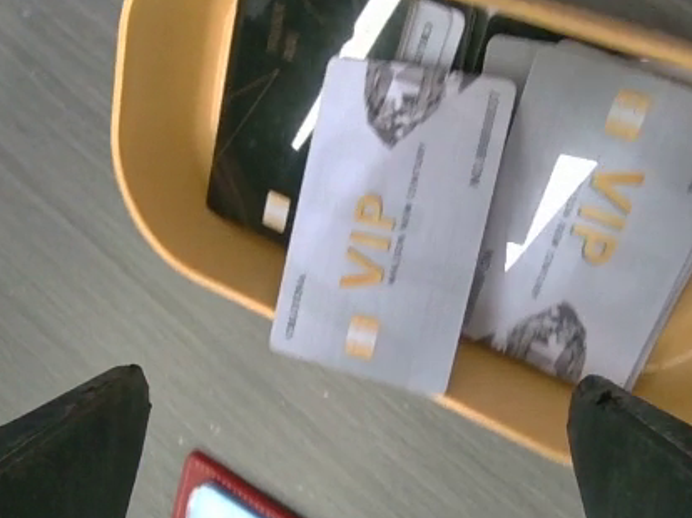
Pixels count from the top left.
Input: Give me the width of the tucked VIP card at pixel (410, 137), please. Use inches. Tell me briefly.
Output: Roughly 2.0in.
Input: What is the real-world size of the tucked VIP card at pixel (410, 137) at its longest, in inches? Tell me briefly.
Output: close to 3.3in
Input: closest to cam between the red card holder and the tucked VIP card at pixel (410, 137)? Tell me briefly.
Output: The tucked VIP card, by the look of it.
